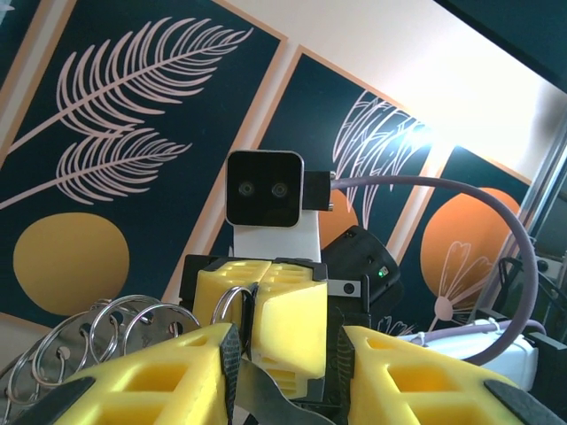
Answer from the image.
I want to know how far point x=394, y=253 is from point x=190, y=272. Use metres.

0.574 metres

Is point x=487, y=306 more distant from the camera than 1 metre? Reply YES or NO.

NO

Is point x=394, y=253 farther from the camera than point x=186, y=117, or is it the other way around?

point x=394, y=253

